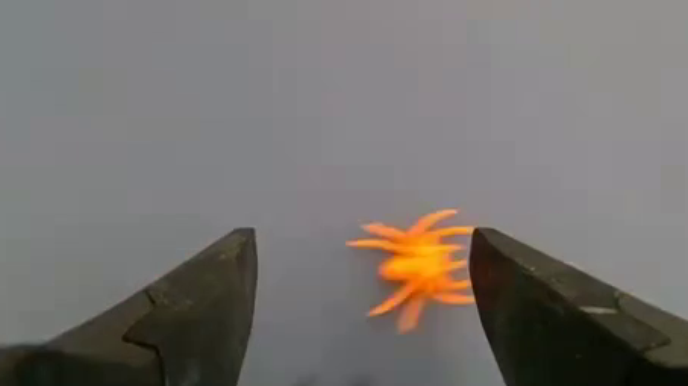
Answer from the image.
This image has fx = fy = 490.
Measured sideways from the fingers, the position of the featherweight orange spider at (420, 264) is 1.6 cm to the right.
